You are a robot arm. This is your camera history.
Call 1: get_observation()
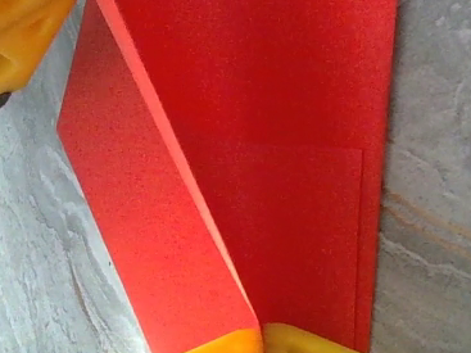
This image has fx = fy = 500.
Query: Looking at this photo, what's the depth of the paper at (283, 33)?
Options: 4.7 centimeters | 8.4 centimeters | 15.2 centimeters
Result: 8.4 centimeters
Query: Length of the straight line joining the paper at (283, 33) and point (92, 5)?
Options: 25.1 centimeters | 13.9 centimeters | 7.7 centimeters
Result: 7.7 centimeters
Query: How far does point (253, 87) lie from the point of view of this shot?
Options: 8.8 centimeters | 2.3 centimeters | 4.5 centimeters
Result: 8.8 centimeters
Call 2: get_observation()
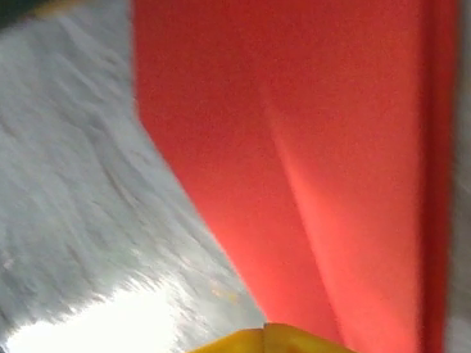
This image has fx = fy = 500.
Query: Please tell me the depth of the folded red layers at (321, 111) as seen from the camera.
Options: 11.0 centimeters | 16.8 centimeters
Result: 11.0 centimeters
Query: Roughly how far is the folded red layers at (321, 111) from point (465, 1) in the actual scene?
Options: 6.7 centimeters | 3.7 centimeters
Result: 3.7 centimeters
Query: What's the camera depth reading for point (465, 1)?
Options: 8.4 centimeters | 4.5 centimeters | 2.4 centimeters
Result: 8.4 centimeters
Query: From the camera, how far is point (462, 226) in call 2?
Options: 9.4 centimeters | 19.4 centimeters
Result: 9.4 centimeters
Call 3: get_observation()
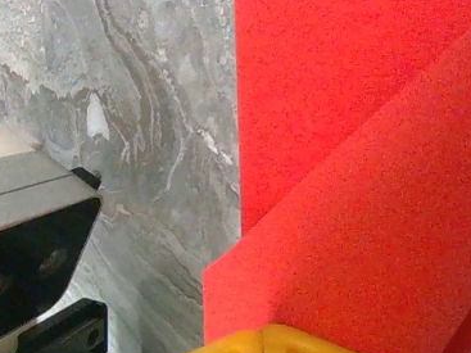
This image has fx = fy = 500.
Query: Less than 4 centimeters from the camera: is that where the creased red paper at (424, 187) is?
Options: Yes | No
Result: No
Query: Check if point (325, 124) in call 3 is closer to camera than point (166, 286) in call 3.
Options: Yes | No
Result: Yes
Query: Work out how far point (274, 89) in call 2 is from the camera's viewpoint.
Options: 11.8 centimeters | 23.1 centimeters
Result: 11.8 centimeters
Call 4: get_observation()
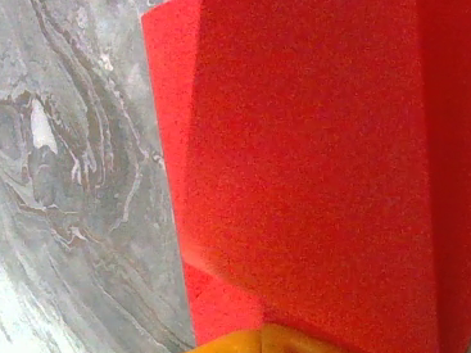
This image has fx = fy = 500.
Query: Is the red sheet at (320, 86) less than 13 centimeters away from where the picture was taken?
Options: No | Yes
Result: Yes
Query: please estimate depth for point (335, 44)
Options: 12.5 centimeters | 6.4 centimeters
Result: 6.4 centimeters
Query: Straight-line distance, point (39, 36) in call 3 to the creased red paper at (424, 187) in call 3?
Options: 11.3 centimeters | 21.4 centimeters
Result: 21.4 centimeters
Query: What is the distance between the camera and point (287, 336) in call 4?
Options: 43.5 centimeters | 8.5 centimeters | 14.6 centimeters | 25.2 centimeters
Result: 8.5 centimeters
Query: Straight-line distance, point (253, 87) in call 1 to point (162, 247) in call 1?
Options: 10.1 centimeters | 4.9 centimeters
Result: 4.9 centimeters
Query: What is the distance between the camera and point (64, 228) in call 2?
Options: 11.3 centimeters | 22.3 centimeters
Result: 22.3 centimeters
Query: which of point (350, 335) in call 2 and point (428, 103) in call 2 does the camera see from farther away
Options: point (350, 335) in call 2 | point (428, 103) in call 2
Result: point (350, 335) in call 2
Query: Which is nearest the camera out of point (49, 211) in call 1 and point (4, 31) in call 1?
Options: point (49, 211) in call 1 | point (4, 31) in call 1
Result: point (4, 31) in call 1
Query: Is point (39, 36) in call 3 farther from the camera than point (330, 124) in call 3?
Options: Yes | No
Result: Yes
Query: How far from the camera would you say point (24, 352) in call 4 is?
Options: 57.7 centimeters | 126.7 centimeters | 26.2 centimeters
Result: 26.2 centimeters
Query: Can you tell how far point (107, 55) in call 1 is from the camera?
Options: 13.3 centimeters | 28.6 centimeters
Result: 13.3 centimeters
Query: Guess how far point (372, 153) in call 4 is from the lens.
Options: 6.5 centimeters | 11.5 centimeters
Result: 6.5 centimeters
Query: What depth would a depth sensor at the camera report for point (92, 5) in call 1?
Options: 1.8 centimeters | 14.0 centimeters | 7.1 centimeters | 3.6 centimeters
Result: 14.0 centimeters
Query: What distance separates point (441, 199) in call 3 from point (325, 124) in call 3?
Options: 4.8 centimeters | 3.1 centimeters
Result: 3.1 centimeters
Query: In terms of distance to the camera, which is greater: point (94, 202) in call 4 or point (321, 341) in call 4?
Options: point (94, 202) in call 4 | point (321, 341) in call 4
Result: point (94, 202) in call 4
